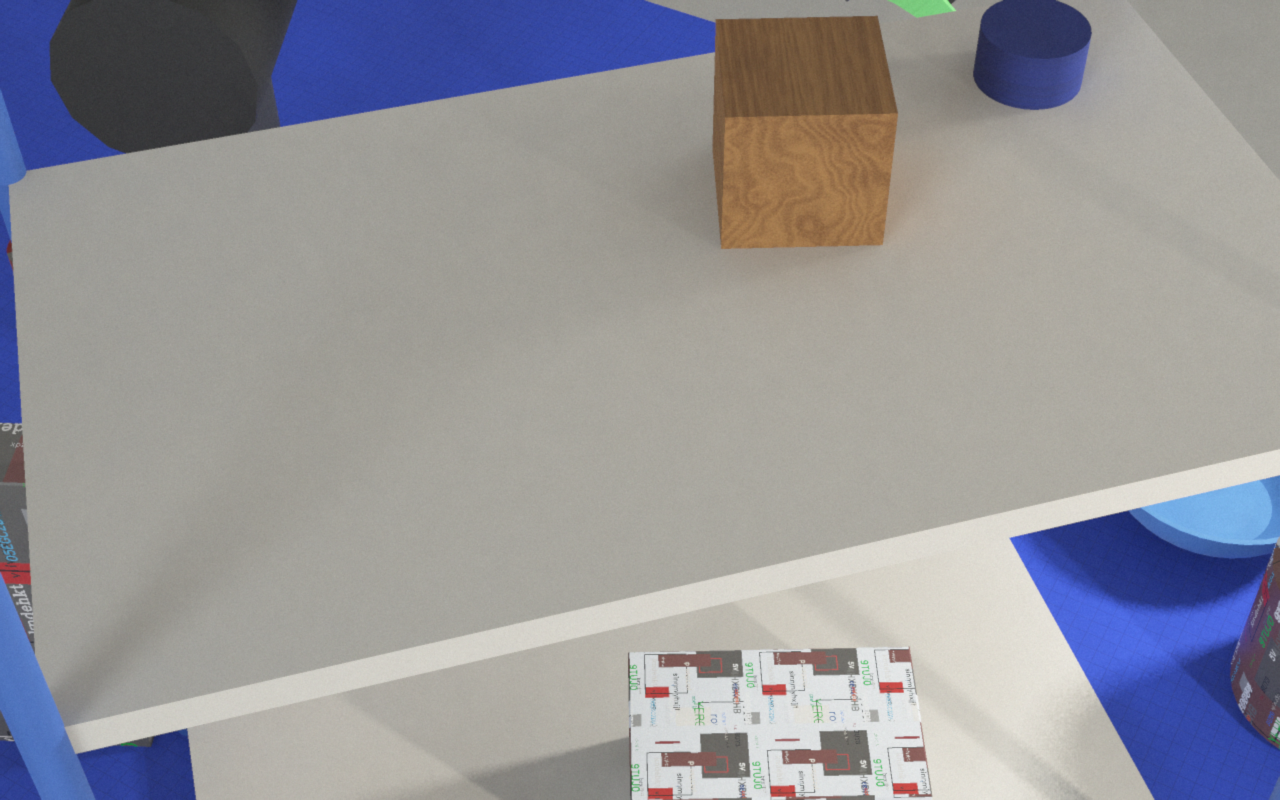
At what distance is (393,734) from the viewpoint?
831mm

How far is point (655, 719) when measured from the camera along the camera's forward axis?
0.758 meters

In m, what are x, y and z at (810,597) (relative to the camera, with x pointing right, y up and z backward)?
(0.084, -0.097, -0.885)

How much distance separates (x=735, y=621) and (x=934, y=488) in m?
0.376

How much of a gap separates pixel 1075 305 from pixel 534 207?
0.179 metres

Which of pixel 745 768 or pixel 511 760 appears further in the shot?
pixel 511 760

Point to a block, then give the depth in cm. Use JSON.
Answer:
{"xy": [802, 131], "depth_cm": 55.0}

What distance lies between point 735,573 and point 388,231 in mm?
181

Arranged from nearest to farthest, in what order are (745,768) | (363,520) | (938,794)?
(363,520), (745,768), (938,794)

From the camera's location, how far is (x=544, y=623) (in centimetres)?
48.1

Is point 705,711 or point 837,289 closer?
point 837,289

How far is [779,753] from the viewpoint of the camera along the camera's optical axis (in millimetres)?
745

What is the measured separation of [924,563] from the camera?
899mm

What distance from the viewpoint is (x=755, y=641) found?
86.7cm

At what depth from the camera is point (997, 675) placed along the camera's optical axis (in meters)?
0.852

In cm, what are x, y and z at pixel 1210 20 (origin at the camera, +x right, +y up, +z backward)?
(77.5, 51.6, -243.7)

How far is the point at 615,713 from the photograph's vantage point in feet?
2.750

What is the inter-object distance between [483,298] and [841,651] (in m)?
0.291
